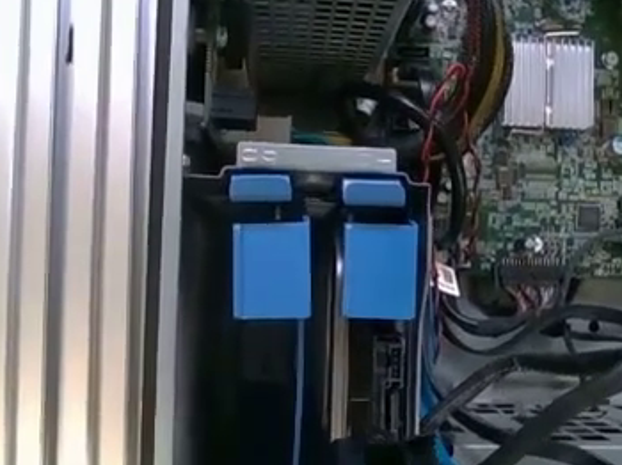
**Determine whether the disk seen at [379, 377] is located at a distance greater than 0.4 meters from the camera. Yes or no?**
no

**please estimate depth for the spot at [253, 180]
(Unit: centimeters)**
about 18.8 centimeters

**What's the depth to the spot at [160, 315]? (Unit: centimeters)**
about 17.8 centimeters

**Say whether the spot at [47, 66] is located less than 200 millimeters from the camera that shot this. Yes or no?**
no

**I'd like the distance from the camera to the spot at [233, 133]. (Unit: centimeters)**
about 21.7 centimeters

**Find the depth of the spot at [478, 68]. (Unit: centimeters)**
about 27.0 centimeters

